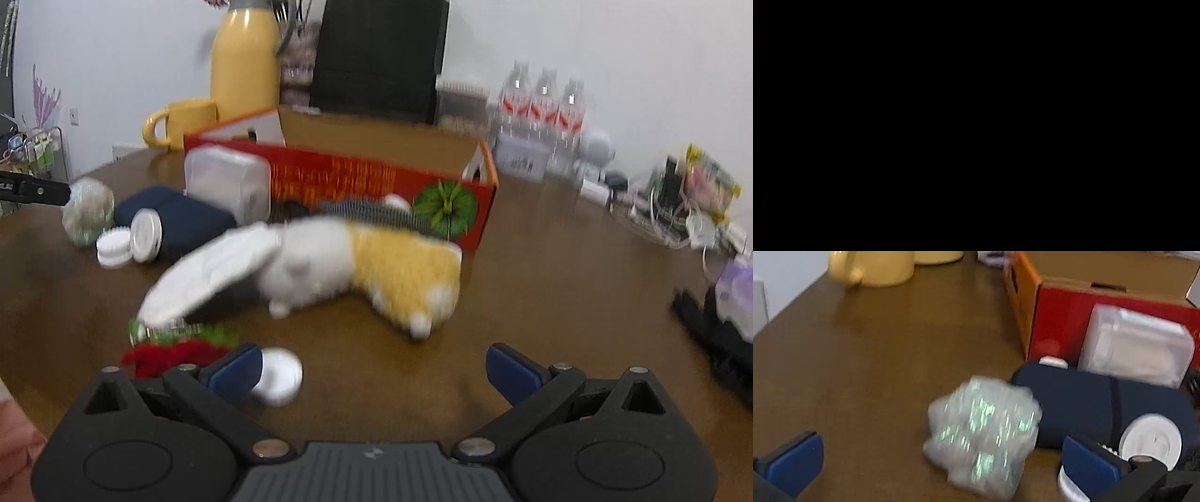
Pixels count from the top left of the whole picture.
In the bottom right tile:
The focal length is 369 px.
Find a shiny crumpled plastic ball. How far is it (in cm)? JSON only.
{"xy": [983, 436], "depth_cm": 16.9}
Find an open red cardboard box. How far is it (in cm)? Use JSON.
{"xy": [1134, 304], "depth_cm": 26.9}
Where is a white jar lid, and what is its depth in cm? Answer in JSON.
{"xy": [1150, 440], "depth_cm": 18.7}
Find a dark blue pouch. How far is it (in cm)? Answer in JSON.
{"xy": [1101, 402], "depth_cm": 21.8}
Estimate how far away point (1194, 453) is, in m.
0.191
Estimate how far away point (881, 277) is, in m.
0.441
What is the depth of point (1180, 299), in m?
0.489
